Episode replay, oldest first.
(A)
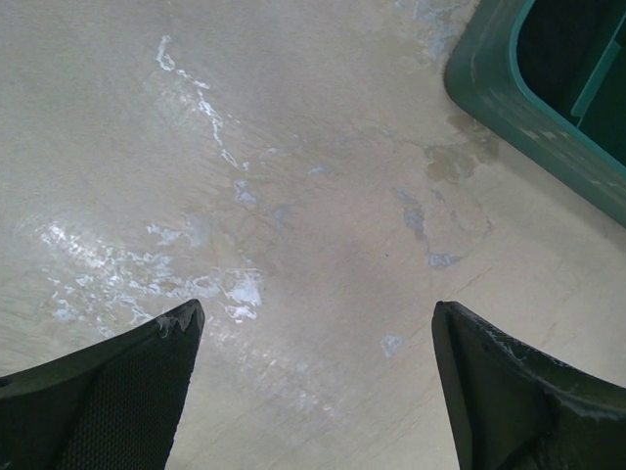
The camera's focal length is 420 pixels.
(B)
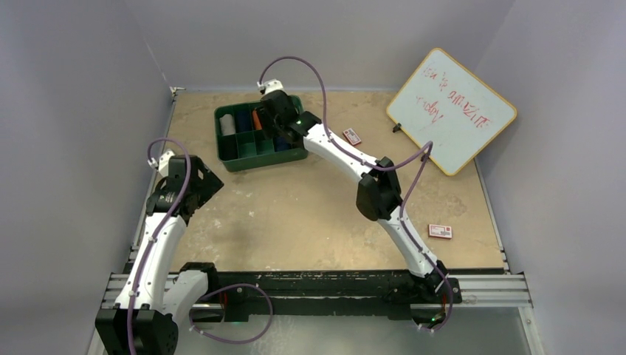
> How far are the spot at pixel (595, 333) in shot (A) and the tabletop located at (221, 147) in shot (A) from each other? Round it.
33 cm
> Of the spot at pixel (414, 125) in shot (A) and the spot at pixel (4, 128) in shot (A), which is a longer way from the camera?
the spot at pixel (414, 125) in shot (A)
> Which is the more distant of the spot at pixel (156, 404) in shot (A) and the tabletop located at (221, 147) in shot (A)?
the tabletop located at (221, 147) in shot (A)
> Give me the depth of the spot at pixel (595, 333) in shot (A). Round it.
33 cm
